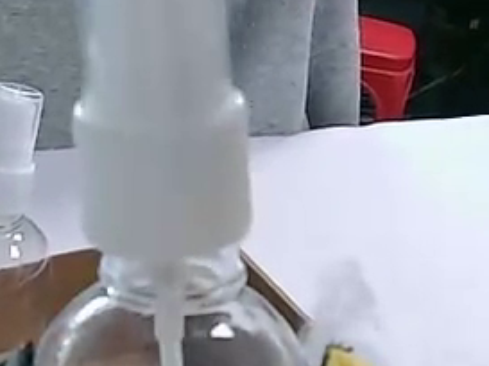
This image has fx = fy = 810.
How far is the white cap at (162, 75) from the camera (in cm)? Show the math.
True size ≈ 1.8 cm
Opposite edges: (85, 82), (230, 69)
Size in the image = √((230 - 85)² + (82 - 69)²) = 146 px
Depth = focal length × true size / size in the image = 810 × 1.8 / 146 = 10.0 cm
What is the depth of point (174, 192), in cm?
9.8
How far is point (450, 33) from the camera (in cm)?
213.5
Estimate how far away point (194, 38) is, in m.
0.093
